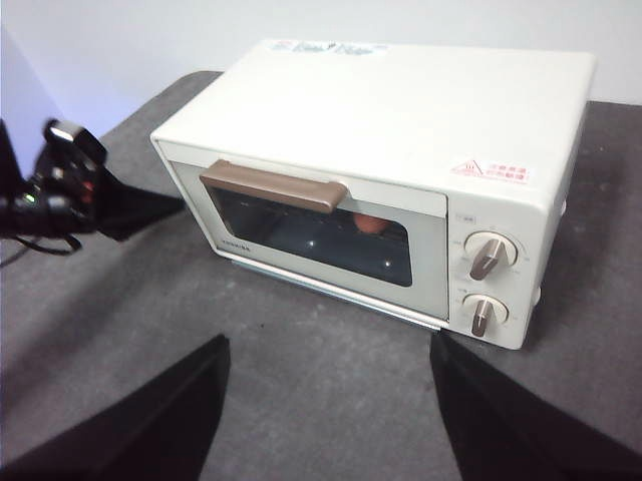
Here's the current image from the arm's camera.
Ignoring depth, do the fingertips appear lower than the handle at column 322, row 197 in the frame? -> yes
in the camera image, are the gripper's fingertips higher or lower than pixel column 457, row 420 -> higher
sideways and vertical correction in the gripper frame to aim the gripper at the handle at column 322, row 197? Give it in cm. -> left by 0.5, down by 2.4
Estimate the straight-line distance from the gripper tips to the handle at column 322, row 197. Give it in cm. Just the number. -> 23.2
